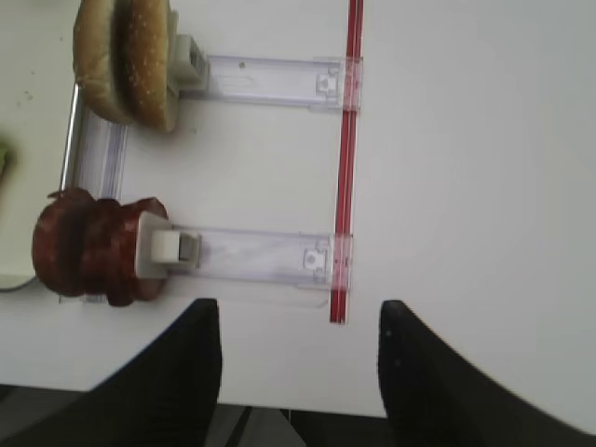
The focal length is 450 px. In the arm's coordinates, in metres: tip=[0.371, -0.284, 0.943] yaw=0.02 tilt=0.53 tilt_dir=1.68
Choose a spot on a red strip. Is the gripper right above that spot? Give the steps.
Red strip: at (340, 302)
Spot straight below the gripper: (312, 301)
Gap right in the picture ≈ 0.018 m
Gap up in the picture ≈ 0.000 m
Picture right, in the arm's axes = (cos(yaw), sin(yaw)) = (cos(0.02), sin(0.02)) = (1.000, 0.020)
Picture up, in the arm's axes = (-sin(yaw), cos(yaw)) = (-0.020, 1.000)
Move = gap right × picture right + gap up × picture up = 0.018 × (1.000, 0.020) + 0.000 × (-0.020, 1.000) = (0.018, 0.000) m
New position = tip + move = (0.371, -0.284) + (0.018, 0.000) = (0.389, -0.284) m
Distance to move = √(0.018² + 0.000²) = 0.018 m
Lined up (within 0.02 m)? 0.018 < 0.02, so yes
